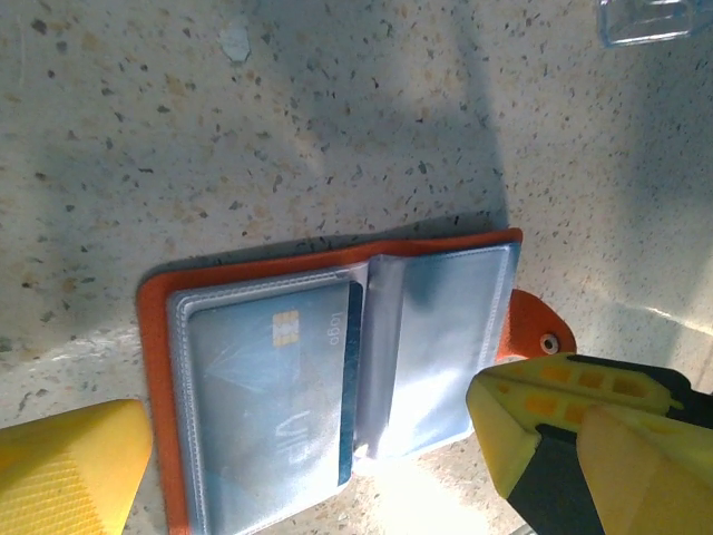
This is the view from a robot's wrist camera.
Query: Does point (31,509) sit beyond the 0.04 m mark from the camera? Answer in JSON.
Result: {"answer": true}
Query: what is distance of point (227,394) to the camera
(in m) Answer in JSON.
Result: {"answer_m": 0.125}
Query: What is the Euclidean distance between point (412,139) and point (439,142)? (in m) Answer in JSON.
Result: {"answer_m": 0.012}
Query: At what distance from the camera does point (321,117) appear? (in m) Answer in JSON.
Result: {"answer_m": 0.125}
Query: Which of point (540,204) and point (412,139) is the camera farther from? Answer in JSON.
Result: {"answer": "point (540,204)"}
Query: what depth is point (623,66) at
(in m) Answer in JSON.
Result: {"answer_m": 0.196}
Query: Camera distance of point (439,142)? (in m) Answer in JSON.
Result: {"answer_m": 0.153}
